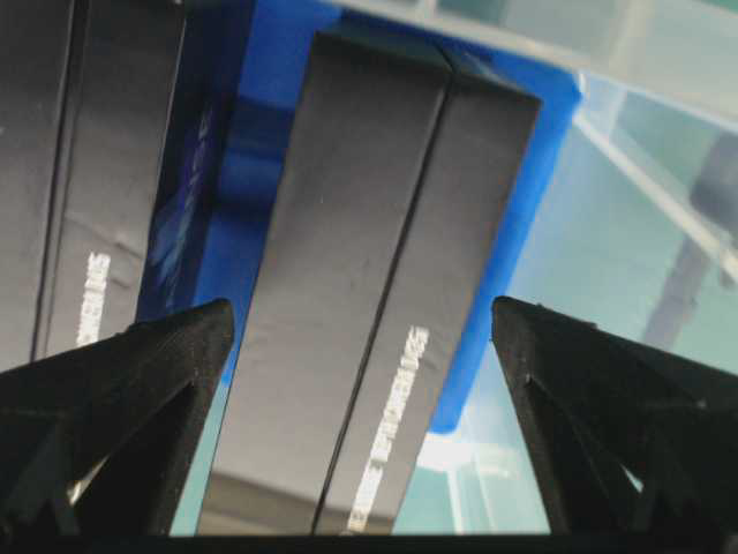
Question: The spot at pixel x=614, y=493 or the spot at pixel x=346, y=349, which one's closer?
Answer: spot at pixel x=614, y=493

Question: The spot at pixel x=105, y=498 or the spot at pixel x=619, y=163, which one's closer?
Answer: spot at pixel x=105, y=498

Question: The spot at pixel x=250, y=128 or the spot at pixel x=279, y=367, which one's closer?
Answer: spot at pixel x=279, y=367

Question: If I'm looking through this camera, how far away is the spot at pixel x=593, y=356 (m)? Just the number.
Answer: 0.114

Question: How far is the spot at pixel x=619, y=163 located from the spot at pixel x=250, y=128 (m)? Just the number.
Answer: 0.117

